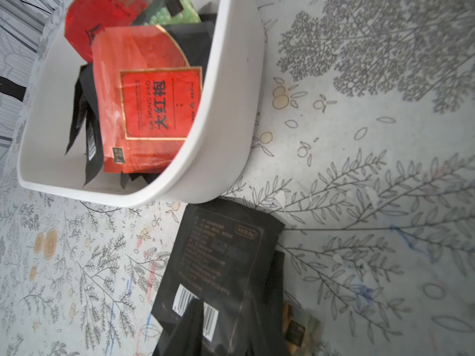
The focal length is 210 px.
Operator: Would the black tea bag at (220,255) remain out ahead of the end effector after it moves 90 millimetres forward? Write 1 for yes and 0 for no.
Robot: 0
